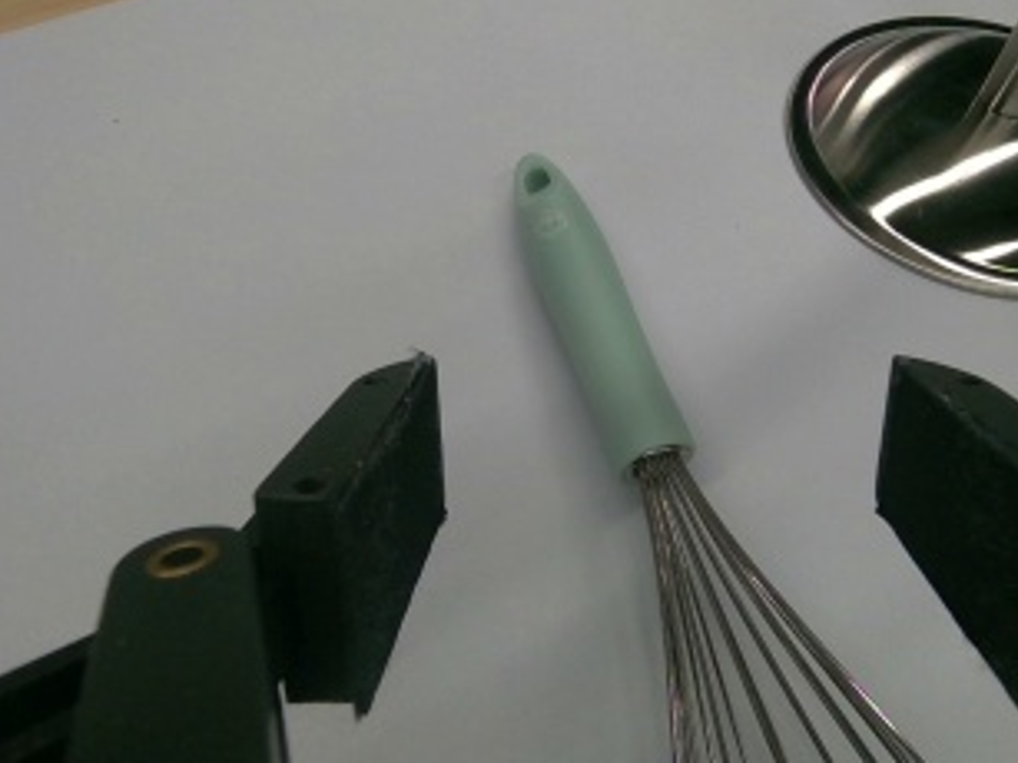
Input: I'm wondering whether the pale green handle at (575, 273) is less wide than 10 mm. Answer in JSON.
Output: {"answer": false}
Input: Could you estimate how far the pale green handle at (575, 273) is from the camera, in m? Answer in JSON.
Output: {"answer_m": 0.216}
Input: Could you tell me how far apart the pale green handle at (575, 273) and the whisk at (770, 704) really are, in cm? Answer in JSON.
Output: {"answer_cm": 12.7}
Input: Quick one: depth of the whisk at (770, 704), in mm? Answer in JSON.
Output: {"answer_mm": 175}
